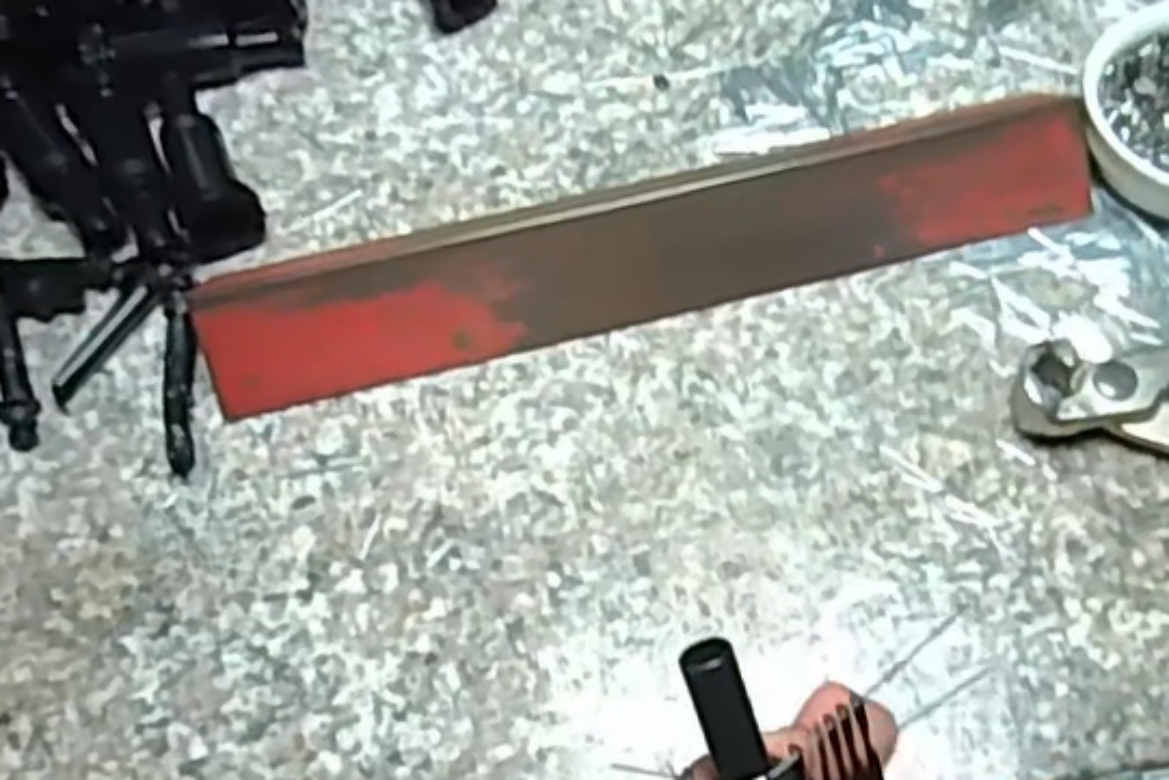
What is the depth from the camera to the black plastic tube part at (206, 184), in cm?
38.6
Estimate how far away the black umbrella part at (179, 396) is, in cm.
36.5
